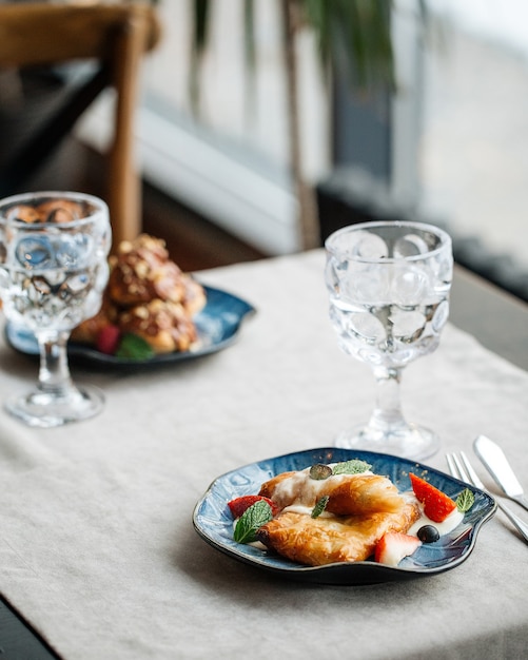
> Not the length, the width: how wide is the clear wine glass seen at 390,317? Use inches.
Something like 3.5 in.
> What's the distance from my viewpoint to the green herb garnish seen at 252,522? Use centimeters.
Depth: 117.1 cm.
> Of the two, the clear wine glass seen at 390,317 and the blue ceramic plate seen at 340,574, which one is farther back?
The clear wine glass is farther.
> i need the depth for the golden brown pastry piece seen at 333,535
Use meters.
Its depth is about 1.139 m.
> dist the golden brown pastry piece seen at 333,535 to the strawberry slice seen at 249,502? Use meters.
My estimate is 0.087 m.
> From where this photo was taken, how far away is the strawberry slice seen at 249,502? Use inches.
The depth is 47.4 in.
